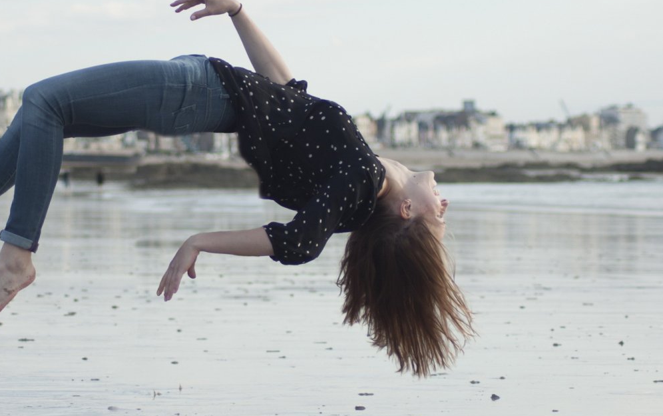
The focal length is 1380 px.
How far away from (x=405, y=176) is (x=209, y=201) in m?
38.1

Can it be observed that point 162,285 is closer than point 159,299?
Yes

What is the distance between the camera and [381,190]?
5440 mm

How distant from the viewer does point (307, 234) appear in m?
5.04

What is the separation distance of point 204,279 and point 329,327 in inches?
173

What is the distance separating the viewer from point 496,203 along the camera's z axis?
1711 inches

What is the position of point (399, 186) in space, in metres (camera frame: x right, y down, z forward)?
(0.27, -0.09, 5.50)

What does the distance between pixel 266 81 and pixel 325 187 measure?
0.47 m

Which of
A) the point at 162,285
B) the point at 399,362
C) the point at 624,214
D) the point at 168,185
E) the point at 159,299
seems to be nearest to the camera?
the point at 162,285

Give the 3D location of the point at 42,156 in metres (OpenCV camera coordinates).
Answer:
(-1.05, -0.19, 4.99)

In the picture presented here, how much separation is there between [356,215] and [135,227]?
20757 millimetres

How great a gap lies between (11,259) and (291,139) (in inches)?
45.1

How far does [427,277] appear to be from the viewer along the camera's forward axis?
5570mm

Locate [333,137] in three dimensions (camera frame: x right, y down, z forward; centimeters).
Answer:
(1, -27, 522)

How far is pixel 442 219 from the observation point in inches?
224

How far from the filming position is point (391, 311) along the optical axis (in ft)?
18.6

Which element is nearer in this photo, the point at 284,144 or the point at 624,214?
the point at 284,144

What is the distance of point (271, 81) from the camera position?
5.42m

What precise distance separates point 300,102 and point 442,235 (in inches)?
31.8

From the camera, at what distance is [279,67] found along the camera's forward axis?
5607 millimetres

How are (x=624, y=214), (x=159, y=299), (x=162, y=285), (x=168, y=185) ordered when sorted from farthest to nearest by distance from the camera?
(x=168, y=185)
(x=624, y=214)
(x=159, y=299)
(x=162, y=285)

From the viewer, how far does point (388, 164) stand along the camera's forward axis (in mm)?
5583

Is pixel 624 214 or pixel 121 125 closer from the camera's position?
pixel 121 125
